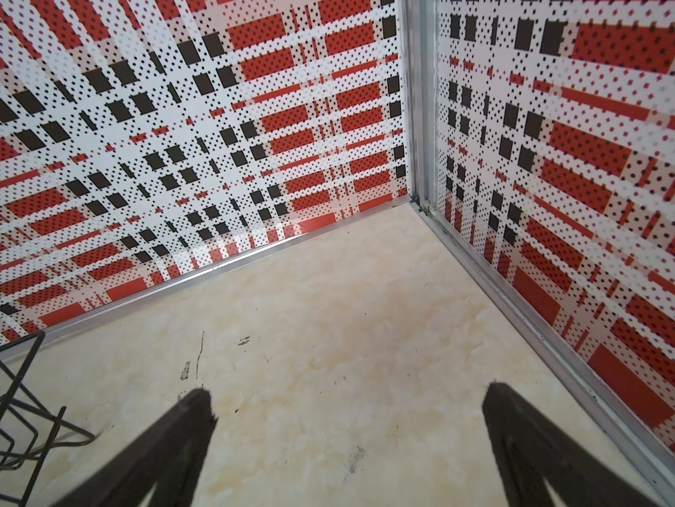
Relative to the camera, pixel column 82, row 292 sits at a depth of 51.4 cm.
Between pixel column 519, row 151 and pixel column 261, row 78, the one more in the foreground is pixel column 519, row 151.
Between pixel column 621, row 211 and pixel column 514, row 67, the nearer to the camera turns out to be pixel column 621, row 211.
